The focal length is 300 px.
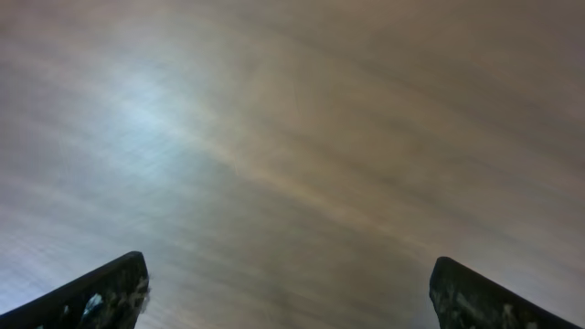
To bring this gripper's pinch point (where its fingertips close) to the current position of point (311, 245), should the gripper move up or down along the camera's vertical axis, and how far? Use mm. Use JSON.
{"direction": "down", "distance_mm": 36}

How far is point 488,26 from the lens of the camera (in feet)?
1.059

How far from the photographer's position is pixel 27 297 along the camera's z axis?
0.224 meters

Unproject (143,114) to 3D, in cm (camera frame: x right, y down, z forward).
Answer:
(-13.0, -4.4, 25.8)

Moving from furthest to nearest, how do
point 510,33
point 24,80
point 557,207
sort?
point 510,33
point 557,207
point 24,80

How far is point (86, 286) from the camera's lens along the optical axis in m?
0.068

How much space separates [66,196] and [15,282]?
2.79 inches

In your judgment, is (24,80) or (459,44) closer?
(24,80)

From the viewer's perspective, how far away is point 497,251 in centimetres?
28.2

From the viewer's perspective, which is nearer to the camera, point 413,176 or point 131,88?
point 131,88

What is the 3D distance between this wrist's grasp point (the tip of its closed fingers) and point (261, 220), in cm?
16.4

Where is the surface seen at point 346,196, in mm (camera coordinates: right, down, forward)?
(49, 28, 270)

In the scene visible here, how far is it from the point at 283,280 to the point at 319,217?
0.061 m

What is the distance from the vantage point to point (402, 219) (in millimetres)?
274

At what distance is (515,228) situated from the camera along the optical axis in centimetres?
28.8

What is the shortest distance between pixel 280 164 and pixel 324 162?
0.136ft

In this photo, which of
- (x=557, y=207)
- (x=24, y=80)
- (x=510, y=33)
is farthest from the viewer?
(x=510, y=33)

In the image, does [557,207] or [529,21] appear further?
[529,21]

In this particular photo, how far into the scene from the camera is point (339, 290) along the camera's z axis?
0.256 metres

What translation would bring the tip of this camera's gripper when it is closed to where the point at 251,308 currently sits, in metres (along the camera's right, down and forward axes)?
(-0.033, 0.085, 0.149)

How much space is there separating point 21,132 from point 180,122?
12.7 centimetres

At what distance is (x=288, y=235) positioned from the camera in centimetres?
25.8

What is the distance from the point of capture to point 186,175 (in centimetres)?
25.4

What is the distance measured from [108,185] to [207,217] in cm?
8.6

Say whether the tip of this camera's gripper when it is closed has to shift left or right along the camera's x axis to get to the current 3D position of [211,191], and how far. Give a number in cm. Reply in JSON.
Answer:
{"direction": "left", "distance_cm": 6.9}

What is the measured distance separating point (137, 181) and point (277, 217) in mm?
122

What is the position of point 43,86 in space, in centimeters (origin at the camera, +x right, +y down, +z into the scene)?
(-21.3, -6.7, 25.0)
